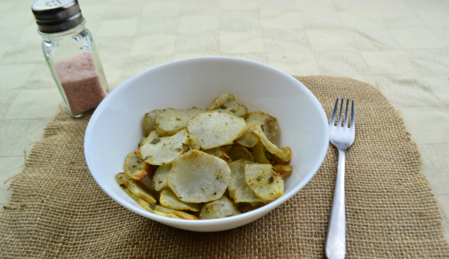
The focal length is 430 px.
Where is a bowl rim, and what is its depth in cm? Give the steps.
Position in the image: (210, 220)
Opposite edges: (84, 147), (326, 152)
Size in pixels = sqrt((326 - 84)**2 + (152 - 147)**2) = 242 px
Physical size ~ 16.2 cm
Distance = focal length * physical size / size in pixels = 430 * 16.2 / 242 = 28.8 cm
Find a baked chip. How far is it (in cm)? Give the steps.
Position in the image: (198, 177)
Opposite edges: (168, 178), (230, 175)
Size in pixels = sqrt((230 - 168)**2 + (178 - 175)**2) = 62 px
Physical size ~ 4.6 cm
Distance = focal length * physical size / size in pixels = 430 * 4.6 / 62 = 31.9 cm
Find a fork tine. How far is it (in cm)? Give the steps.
Position in the image: (353, 117)
Opposite edges: (353, 99), (353, 129)
Size in pixels = 129 - 99 = 30 px
Physical size ~ 2.9 cm
Distance = focal length * physical size / size in pixels = 430 * 2.9 / 30 = 41.6 cm
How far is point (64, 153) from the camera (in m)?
0.419
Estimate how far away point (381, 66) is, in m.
0.545
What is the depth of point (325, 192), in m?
0.365
